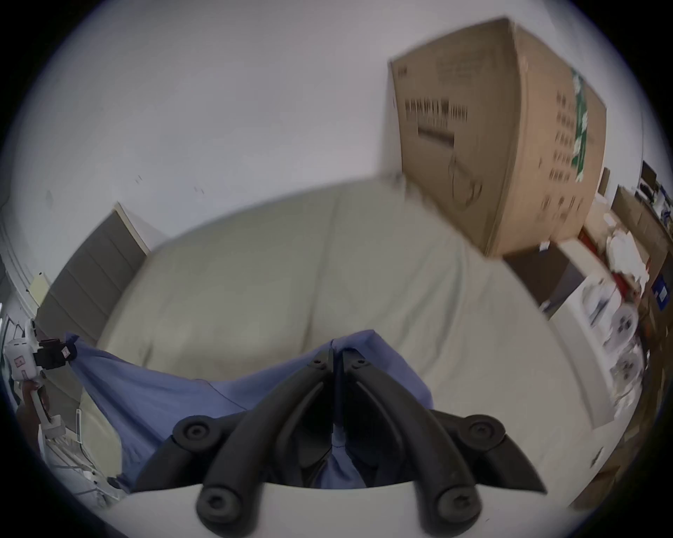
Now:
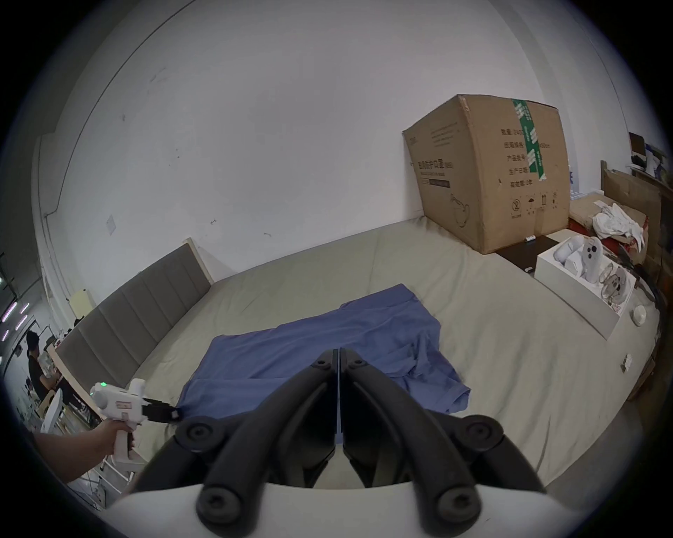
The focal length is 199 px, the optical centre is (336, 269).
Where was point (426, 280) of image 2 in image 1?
[402, 299]
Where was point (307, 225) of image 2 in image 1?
[247, 176]
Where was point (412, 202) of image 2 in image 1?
[389, 153]
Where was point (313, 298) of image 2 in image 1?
[234, 304]
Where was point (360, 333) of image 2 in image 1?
hidden
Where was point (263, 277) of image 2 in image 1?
[190, 249]
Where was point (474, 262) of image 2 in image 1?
[476, 273]
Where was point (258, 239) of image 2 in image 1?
[189, 196]
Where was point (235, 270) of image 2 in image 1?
[169, 235]
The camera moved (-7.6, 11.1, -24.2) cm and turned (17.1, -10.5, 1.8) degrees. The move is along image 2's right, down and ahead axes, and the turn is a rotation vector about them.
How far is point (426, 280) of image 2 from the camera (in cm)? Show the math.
In image 1: (402, 299)
Lens distortion: small
Without the rotation = (402, 299) rotated by (-17.1, 10.5, -1.8) degrees = (457, 368)
Parallax in y = 368 - 280 = 88 px
Pixels from centre = 368 - 269 = 99 px
Depth = (focal length * move down - pixels from centre * move ahead) / parallax = (199 * 11.1 - 99 * (-24.2)) / 88 = (2208.9 - (-2395.8)) / 88 = 4604.7 / 88 = 52.3 cm
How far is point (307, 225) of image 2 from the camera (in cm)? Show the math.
In image 1: (247, 176)
Lens distortion: too large to triangulate
Depth by eye: about 113.4 cm
